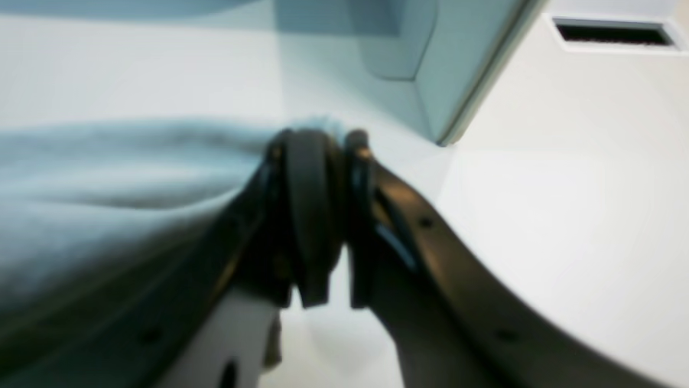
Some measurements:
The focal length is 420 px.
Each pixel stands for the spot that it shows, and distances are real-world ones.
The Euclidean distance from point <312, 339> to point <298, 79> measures 11.1 inches.
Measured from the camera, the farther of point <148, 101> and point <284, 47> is point <284, 47>.
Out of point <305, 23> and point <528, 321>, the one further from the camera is point <305, 23>.
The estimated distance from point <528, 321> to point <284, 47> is 19.1 inches.
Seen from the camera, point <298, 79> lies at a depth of 18.6 inches.
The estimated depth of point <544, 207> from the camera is 17.5 inches.
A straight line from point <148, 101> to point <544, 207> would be 16.6 inches long.
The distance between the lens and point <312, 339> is 13.1 inches.
